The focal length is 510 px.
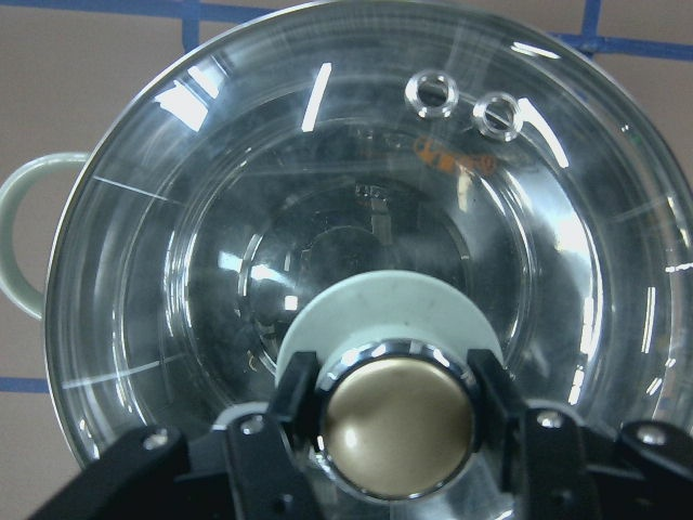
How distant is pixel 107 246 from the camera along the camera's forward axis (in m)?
0.181

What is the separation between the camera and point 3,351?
321 mm

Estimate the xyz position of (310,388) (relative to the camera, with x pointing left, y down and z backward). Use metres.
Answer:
(0.012, 0.035, -0.136)

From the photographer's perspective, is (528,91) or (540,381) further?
(540,381)

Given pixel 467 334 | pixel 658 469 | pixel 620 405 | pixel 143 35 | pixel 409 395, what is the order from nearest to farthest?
pixel 658 469 → pixel 409 395 → pixel 467 334 → pixel 620 405 → pixel 143 35

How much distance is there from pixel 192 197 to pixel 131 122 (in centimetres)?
3.5

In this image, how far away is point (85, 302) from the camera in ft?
0.593

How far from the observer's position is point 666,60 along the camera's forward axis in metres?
0.316

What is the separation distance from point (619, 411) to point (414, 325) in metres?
0.109

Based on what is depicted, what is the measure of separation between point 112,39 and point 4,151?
0.307ft

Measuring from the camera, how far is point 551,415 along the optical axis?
0.369 feet

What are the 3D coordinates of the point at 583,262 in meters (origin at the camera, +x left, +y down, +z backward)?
(-0.089, 0.002, -0.198)

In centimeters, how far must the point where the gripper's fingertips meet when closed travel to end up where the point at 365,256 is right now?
6.0

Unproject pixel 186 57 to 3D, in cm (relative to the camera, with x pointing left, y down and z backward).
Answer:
(5.8, -6.9, -17.3)

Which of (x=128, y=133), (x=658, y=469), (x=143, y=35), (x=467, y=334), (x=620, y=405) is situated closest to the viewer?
(x=658, y=469)

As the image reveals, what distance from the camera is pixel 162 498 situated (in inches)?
3.80

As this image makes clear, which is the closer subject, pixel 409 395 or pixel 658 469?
pixel 658 469

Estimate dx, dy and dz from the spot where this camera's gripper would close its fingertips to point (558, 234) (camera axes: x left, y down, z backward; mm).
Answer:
(-68, -48, -39)

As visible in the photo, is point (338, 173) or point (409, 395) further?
point (338, 173)

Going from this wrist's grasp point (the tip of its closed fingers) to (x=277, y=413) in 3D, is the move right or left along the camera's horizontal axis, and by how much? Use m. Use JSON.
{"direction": "left", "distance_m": 0.029}

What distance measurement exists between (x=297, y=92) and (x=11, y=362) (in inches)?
10.71

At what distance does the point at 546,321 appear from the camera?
0.678 ft

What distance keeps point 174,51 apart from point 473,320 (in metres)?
0.248

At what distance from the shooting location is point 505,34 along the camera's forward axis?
0.176 m

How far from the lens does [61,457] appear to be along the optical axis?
1.100 ft

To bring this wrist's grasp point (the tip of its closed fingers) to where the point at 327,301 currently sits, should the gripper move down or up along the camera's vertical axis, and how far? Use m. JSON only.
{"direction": "up", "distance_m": 0.026}

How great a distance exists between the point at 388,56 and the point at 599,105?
0.077 metres
